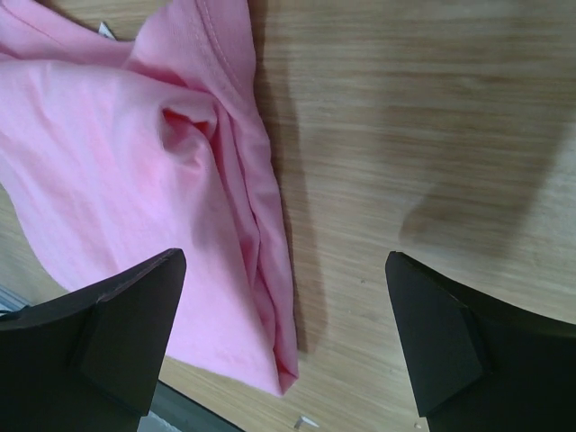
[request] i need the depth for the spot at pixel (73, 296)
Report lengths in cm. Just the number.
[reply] 9.2
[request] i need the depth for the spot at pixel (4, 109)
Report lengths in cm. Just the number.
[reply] 21.3
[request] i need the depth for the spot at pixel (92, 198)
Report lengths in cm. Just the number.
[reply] 22.0
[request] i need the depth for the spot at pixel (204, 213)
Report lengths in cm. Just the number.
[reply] 16.5
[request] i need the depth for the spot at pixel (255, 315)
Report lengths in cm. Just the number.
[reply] 19.3
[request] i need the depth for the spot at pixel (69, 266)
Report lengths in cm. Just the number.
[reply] 27.2
